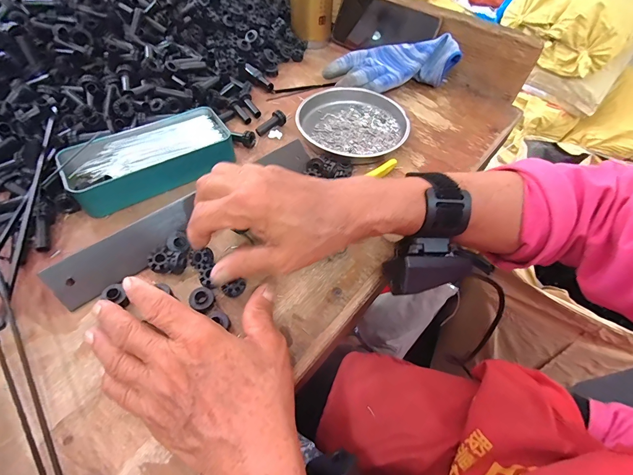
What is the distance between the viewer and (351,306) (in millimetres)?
264

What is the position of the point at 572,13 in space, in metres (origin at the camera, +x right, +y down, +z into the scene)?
(0.889, -0.779, 1.119)

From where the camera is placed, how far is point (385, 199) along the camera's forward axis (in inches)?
8.93

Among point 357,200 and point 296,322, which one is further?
point 296,322

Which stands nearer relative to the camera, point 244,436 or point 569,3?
point 244,436

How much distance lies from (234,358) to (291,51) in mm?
460

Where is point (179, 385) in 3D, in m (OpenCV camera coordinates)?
(-0.079, 0.086, 0.187)

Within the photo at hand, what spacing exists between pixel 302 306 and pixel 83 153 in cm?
26.0

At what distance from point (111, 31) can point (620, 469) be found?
63.0 centimetres

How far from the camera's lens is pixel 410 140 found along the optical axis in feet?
1.293

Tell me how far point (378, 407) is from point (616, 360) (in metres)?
0.434

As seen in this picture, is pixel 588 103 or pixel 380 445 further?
pixel 588 103

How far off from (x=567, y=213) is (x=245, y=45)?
0.426 m

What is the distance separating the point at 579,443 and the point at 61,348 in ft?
1.496

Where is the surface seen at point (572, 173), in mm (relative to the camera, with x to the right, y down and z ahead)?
(191, -48, 241)

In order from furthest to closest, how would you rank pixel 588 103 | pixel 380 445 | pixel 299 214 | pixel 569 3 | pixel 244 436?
pixel 588 103 → pixel 569 3 → pixel 380 445 → pixel 299 214 → pixel 244 436

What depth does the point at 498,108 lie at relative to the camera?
0.444 meters

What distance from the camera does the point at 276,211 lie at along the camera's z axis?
20.9 centimetres

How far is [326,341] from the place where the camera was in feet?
0.811

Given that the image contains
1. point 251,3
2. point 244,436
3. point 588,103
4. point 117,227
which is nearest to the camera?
point 244,436

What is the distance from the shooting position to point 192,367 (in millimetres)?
187

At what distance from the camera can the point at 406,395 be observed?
1.183ft

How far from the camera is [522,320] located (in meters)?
0.543
